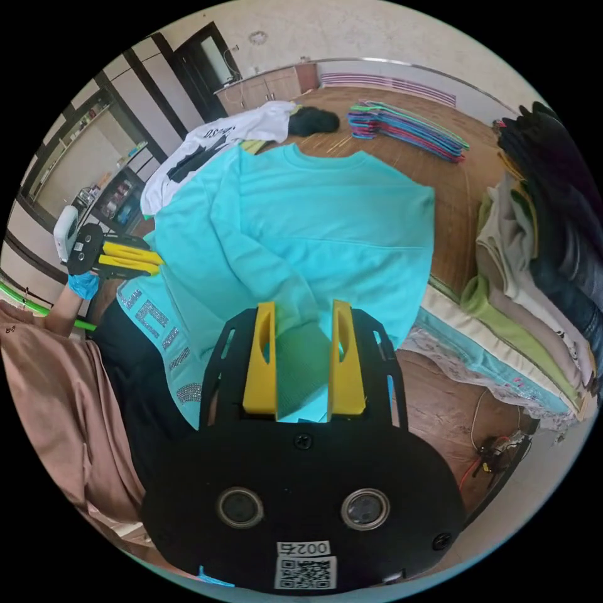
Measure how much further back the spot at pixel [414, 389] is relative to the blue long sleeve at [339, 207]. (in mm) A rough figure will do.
407mm
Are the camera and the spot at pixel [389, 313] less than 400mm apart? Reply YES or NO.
YES
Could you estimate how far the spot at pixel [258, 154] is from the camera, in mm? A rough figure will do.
457mm
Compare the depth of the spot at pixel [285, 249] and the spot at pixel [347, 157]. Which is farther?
the spot at pixel [347, 157]
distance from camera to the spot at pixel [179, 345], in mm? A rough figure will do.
267mm
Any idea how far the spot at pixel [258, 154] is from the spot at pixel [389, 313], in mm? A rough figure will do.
631mm
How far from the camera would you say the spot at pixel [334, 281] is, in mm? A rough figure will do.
252mm
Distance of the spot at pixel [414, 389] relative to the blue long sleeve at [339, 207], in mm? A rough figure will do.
865mm
